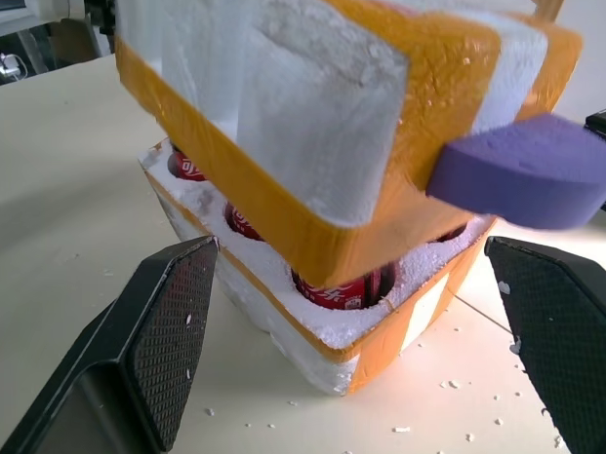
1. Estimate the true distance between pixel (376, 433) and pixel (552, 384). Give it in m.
About 0.199 meters.
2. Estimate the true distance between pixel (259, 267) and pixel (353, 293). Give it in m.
About 0.058 meters.
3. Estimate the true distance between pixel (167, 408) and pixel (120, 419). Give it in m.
About 0.009 meters.
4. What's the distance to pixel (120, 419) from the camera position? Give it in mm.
About 61 millimeters.
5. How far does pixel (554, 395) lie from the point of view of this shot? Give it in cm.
About 7.6 centimeters.
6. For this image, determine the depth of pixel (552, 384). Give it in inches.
About 3.0 inches.
